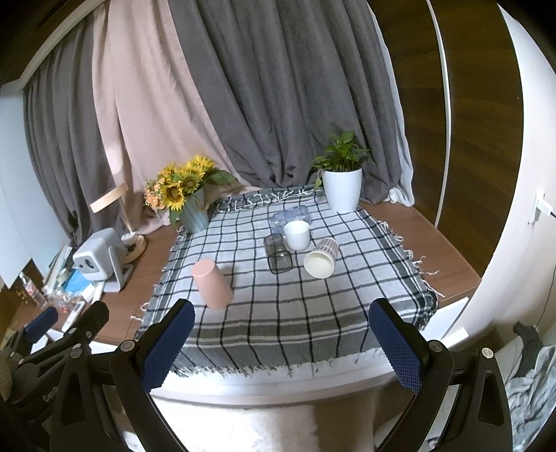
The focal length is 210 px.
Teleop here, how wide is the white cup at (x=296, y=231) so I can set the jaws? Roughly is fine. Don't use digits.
Sixty-six millimetres.
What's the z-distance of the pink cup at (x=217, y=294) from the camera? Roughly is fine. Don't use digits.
Four hundred forty-nine millimetres.
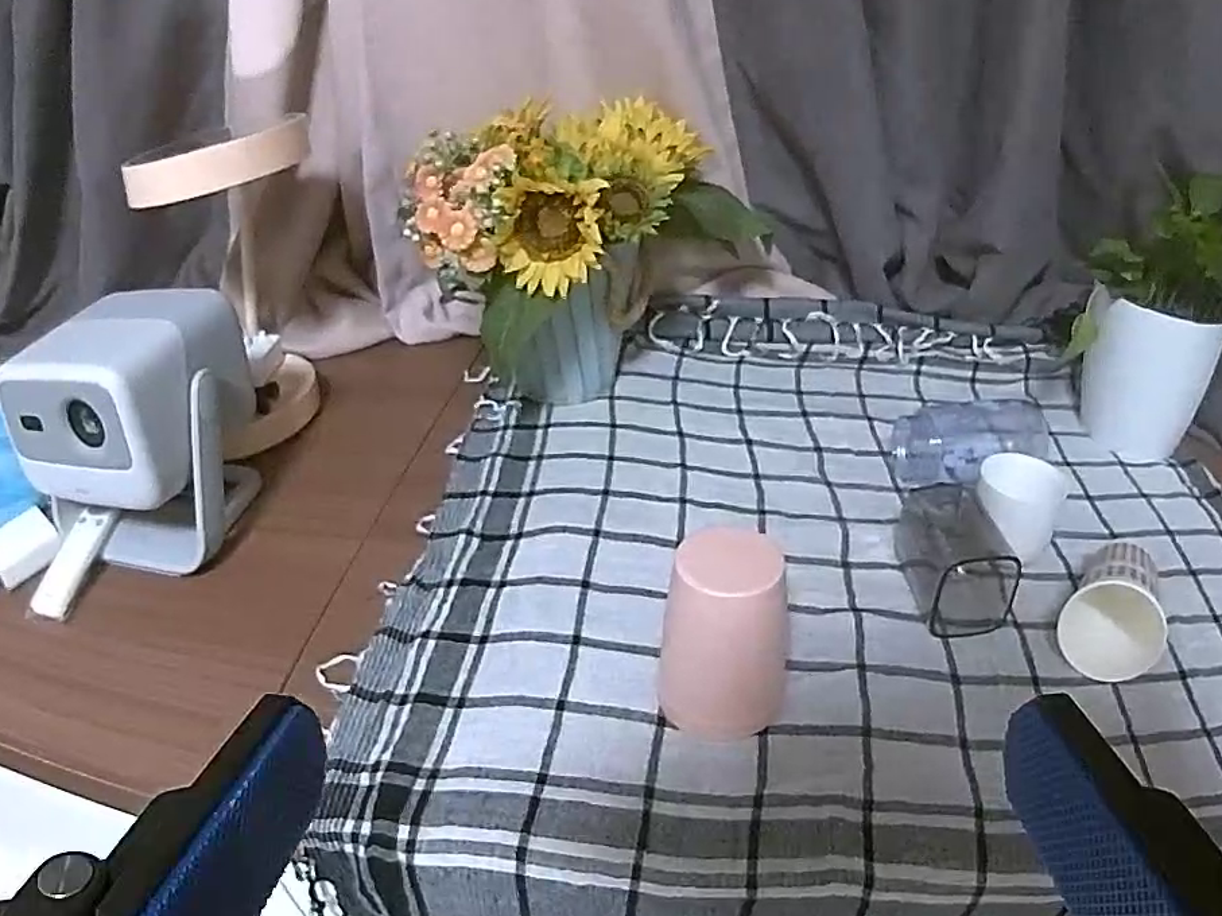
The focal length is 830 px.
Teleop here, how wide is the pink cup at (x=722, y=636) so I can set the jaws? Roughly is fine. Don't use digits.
Sixty-five millimetres.
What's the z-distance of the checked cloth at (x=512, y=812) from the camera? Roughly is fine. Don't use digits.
Four hundred four millimetres.
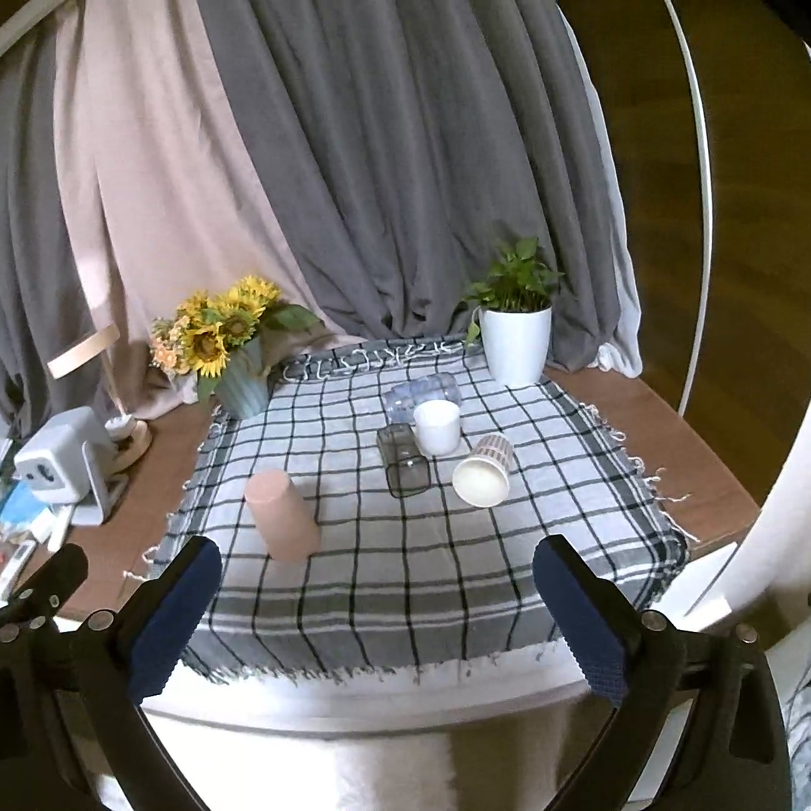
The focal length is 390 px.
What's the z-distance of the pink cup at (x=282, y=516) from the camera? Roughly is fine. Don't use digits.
Four hundred twenty-one millimetres.
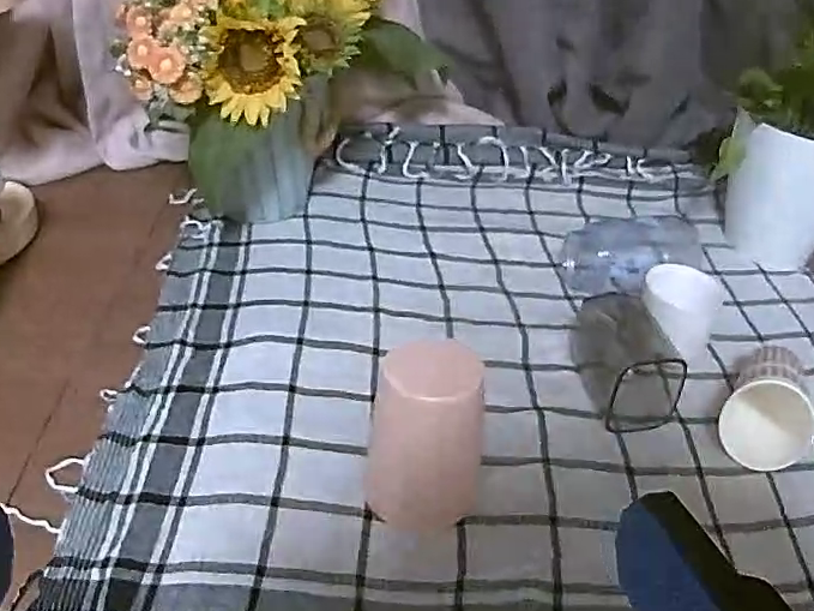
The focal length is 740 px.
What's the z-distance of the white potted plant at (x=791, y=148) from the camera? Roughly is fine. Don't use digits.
Five hundred ninety-two millimetres.
